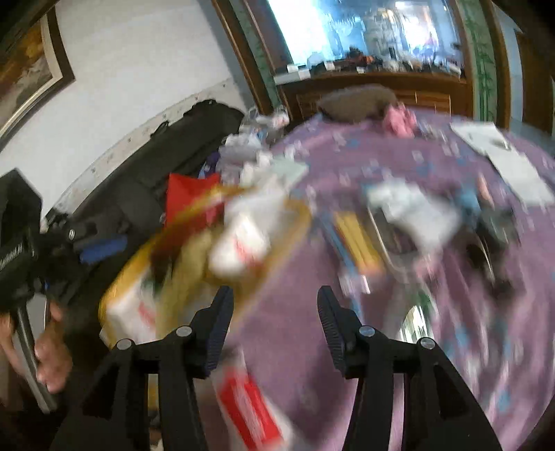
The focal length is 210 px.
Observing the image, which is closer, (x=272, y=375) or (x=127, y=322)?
(x=272, y=375)

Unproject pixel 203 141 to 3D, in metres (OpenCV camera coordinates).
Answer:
(-0.435, -0.574, 1.176)

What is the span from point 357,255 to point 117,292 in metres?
0.329

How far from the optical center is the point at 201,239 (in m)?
0.267

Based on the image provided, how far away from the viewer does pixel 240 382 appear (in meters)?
0.144

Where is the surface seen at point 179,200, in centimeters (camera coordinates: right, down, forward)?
(-39.1, -14.2, 81.2)

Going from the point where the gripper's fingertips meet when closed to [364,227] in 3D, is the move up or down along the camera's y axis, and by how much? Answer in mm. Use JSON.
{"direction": "up", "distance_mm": 45}

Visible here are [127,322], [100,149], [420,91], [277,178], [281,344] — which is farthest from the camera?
[100,149]

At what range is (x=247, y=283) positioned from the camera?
0.721 feet

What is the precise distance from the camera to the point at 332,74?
92.8 centimetres

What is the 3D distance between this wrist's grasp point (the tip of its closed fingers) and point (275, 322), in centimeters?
10.2

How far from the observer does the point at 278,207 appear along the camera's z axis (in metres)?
0.278

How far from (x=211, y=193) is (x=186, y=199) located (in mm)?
512

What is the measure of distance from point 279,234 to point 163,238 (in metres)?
0.166

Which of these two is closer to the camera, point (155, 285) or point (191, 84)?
point (155, 285)

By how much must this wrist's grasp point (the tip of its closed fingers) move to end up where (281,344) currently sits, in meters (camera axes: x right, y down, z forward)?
(0.005, 0.073, 0.066)

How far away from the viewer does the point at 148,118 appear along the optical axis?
41.54 inches

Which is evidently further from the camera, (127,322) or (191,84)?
(191,84)

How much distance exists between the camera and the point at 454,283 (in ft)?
0.533

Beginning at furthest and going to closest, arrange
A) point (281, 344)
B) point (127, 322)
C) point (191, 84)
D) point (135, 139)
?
point (191, 84) → point (135, 139) → point (127, 322) → point (281, 344)

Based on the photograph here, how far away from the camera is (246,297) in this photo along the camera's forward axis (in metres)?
0.203

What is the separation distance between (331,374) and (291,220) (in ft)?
0.630

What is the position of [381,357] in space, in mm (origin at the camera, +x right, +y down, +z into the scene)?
(36, 42, 58)

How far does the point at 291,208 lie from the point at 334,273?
0.105 metres

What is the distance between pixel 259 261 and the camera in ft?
0.766

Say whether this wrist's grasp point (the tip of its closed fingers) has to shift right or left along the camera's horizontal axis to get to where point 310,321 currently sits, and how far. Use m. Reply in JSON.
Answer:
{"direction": "right", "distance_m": 0.035}

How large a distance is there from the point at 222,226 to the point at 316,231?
0.411 ft
